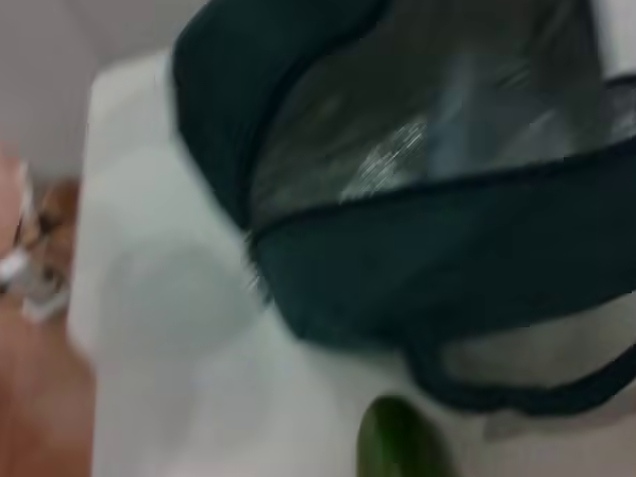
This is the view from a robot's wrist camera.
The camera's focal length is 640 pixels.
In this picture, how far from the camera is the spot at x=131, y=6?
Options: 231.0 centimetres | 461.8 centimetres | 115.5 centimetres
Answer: 115.5 centimetres
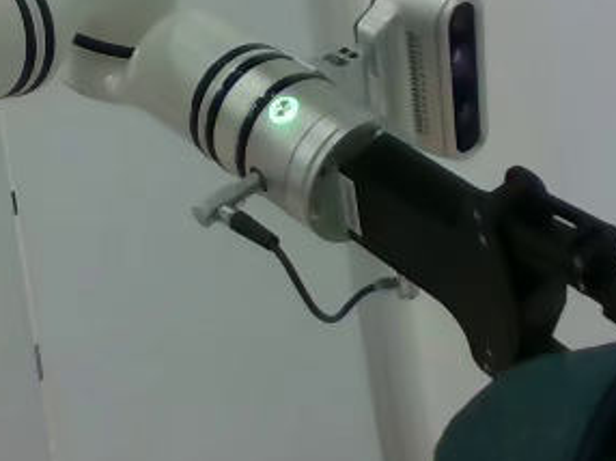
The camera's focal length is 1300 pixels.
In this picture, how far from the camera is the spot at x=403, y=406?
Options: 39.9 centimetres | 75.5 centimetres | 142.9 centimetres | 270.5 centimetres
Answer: 142.9 centimetres
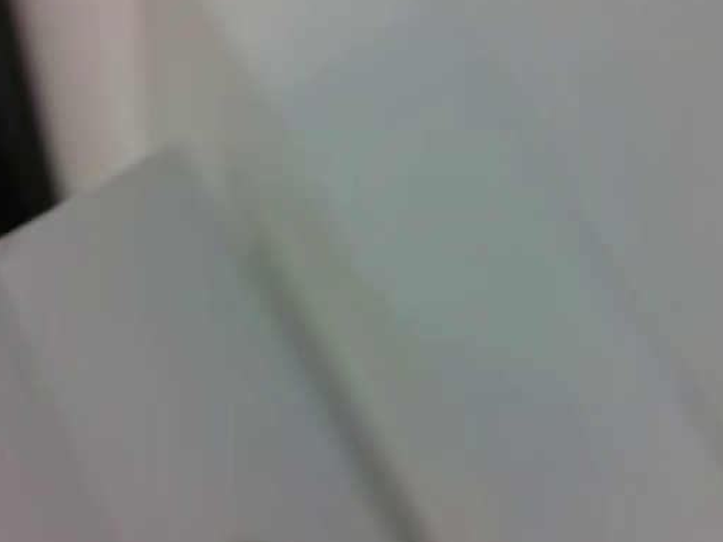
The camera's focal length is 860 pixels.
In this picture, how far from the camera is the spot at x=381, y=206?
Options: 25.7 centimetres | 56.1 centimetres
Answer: 56.1 centimetres
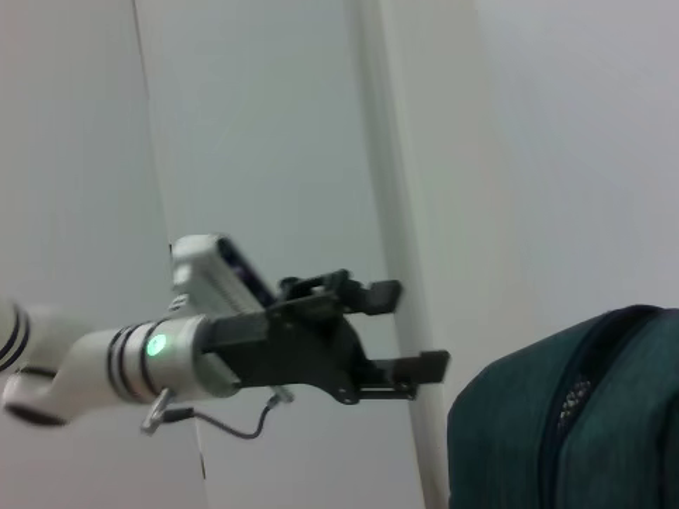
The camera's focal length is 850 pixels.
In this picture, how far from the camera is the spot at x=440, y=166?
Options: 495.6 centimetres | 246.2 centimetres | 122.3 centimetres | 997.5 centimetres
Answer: 122.3 centimetres
